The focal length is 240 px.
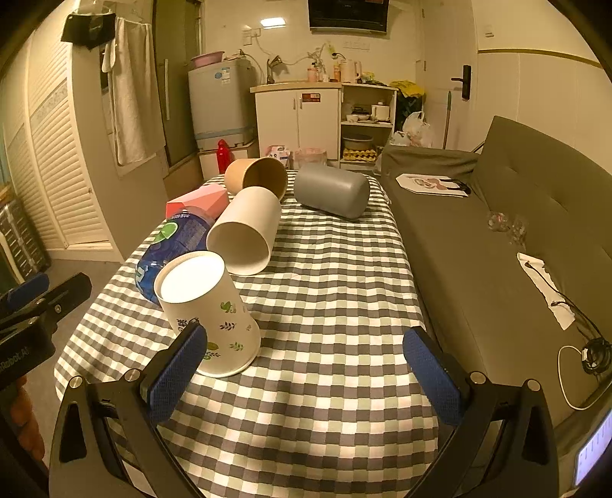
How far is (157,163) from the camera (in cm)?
130.6

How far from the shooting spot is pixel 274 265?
0.891ft

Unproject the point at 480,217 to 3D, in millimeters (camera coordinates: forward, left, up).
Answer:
(758, -712, 164)

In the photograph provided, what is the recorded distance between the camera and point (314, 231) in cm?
32.2

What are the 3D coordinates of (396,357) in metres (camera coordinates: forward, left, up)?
(0.172, -0.074, -0.083)

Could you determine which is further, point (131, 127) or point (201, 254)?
point (131, 127)

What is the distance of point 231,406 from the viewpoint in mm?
146

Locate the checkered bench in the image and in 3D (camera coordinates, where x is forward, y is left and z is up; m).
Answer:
(337, 291), at (0.235, -0.031, -0.034)

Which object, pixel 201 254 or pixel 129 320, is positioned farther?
pixel 129 320

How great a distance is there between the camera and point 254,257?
0.874 ft

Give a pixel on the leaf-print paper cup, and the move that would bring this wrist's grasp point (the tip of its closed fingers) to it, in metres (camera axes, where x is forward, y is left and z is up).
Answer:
(209,310), offset (0.007, 0.061, 0.003)

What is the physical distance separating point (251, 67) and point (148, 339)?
242.5 cm

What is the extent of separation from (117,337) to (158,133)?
157.7 centimetres

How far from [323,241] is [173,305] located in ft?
0.693

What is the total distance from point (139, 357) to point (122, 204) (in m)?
1.291

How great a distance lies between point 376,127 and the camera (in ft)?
6.235

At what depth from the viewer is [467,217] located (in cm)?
75.6

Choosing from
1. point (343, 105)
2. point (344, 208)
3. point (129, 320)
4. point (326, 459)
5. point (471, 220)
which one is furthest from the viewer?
point (343, 105)

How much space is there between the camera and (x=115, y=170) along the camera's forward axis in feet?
3.009

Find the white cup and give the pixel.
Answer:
(245, 230)
